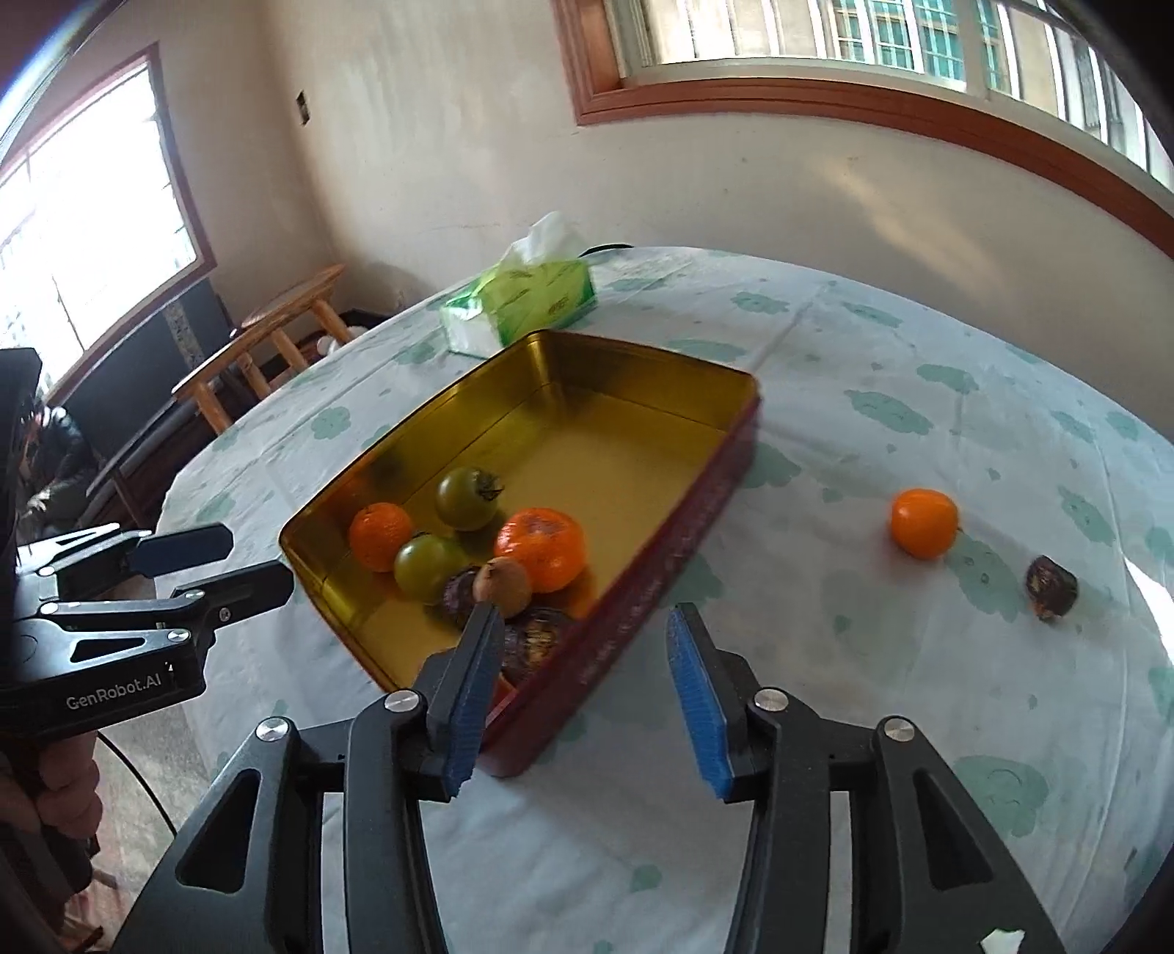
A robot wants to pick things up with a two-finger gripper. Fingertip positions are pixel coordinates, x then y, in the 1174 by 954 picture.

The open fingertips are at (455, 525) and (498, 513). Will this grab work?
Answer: No

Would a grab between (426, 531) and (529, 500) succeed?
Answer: Yes

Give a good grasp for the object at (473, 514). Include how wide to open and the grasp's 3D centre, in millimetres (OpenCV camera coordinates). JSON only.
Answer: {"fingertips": [[415, 532], [539, 488]], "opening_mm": 79, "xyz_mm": [-62, 7, 256]}

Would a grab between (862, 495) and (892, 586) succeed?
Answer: No

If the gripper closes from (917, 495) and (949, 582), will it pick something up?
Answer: Yes

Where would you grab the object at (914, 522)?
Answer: [[898, 481], [941, 597]]

